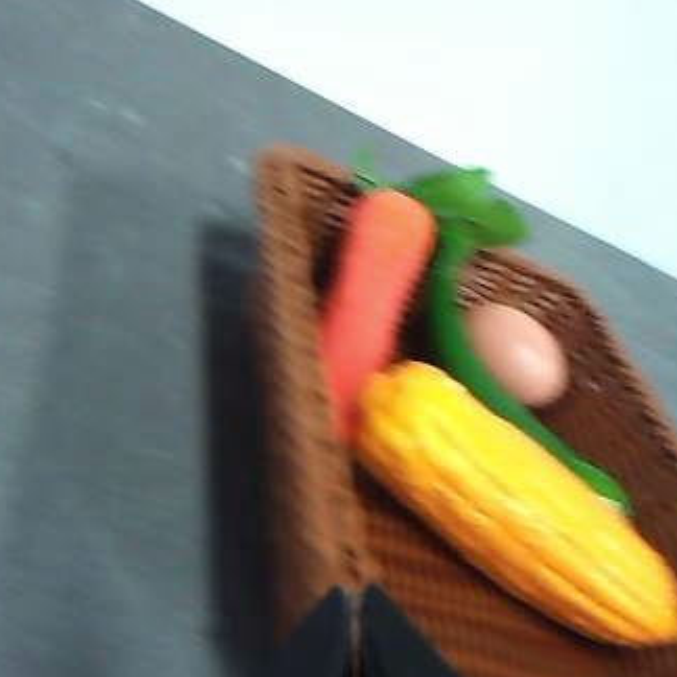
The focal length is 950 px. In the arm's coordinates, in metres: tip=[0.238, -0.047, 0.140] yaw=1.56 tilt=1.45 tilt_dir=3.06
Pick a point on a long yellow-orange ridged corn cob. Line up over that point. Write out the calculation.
Long yellow-orange ridged corn cob: at (519, 500)
Spot straight below the gripper: below the image
Gap right in the image ≈ 0.095 m
Gap up in the image ≈ 0.164 m
Image right, in the arm's axes = (cos(yaw), sin(yaw)) = (cos(1.56), sin(1.56)) = (0.011, 1.000)
Image up, in the arm's axes = (-sin(yaw), cos(yaw)) = (-1.000, 0.011)
Move = gap right × image right + gap up × image up = 0.095 × (0.011, 1.000) + 0.164 × (-1.000, 0.011) = (-0.163, 0.097) m
Goal = tip + move = (0.238, -0.047) + (-0.163, 0.097) = (0.075, 0.050) m
Length of the move = √((-0.163)² + 0.097²) = 0.190 m
Already lined up (within 0.02 m)? 0.190 ≥ 0.02, so no
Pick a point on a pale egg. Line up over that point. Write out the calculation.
Pale egg: at (519, 352)
Spot straight below the gripper: below the image
Gap right in the image ≈ 0.119 m
Gap up in the image ≈ 0.295 m
Image right, in the arm's axes = (cos(yaw), sin(yaw)) = (cos(1.56), sin(1.56)) = (0.011, 1.000)
Image up, in the arm's axes = (-sin(yaw), cos(yaw)) = (-1.000, 0.011)
Move = gap right × image right + gap up × image up = 0.119 × (0.011, 1.000) + 0.295 × (-1.000, 0.011) = (-0.294, 0.122) m
Goal = tip + move = (0.238, -0.047) + (-0.294, 0.122) = (-0.056, 0.075) m
Length of the move = √((-0.294)² + 0.122²) = 0.318 m
Already lined up (within 0.02 m)? 0.318 ≥ 0.02, so no
